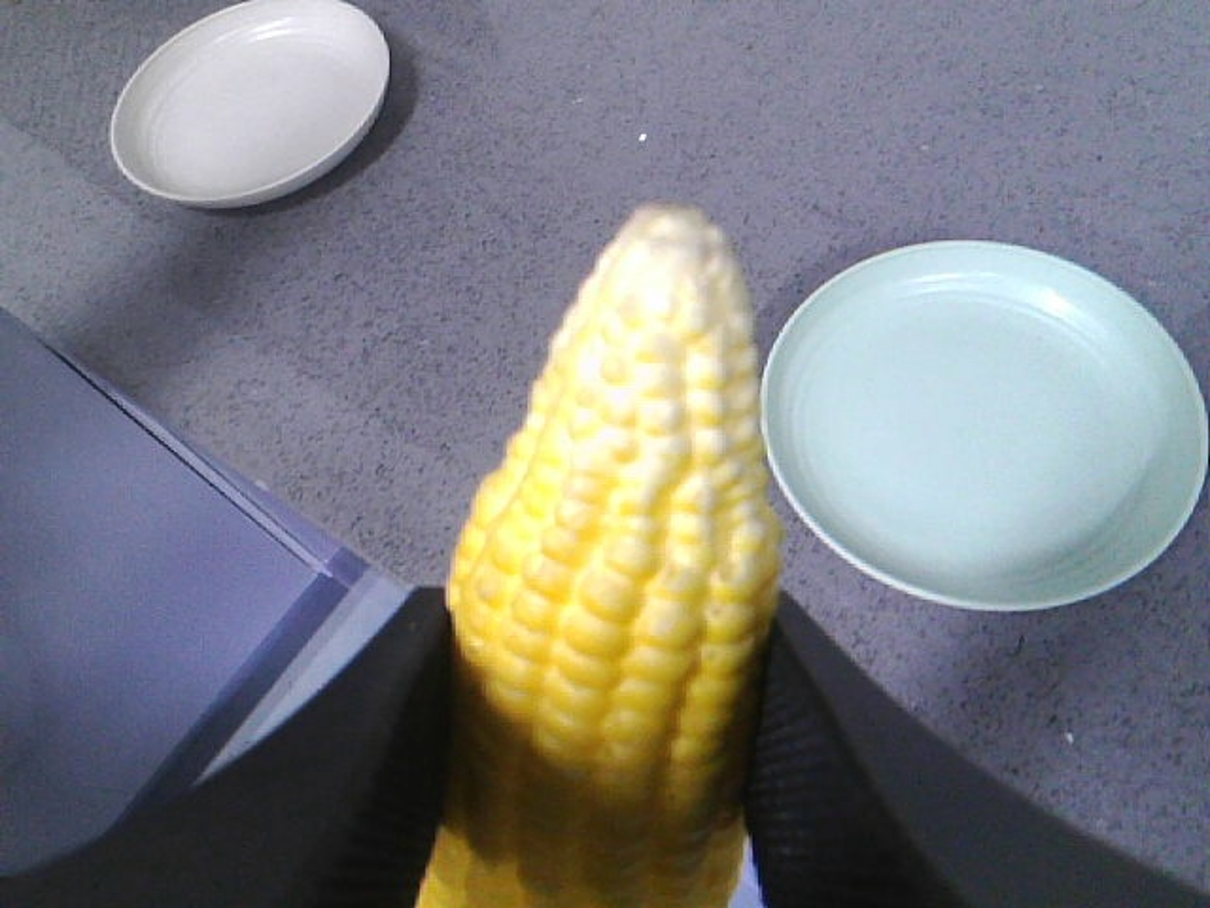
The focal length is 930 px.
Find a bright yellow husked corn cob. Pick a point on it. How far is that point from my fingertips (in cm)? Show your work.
Where the fingertips would meet: at (606, 655), depth ~ 12.0 cm
Bright yellow husked corn cob: at (615, 576), depth ~ 9.8 cm
Forward = object depth - fingertip depth = 9.8 - 12.0 = -2.2 cm
Right of the fingertips ~ 0.1 cm
Down from the fingertips ~ -1.4 cm
Straight-line distance = sqrt(forward**2 + right**2 + down**2) = sqrt((-2.2)**2 + 0.1**2 + (-1.4)**2) = 2.6 cm
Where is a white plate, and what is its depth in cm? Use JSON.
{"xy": [985, 420], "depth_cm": 45.8}
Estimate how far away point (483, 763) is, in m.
0.11
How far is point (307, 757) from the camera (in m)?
0.08
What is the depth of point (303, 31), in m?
0.69
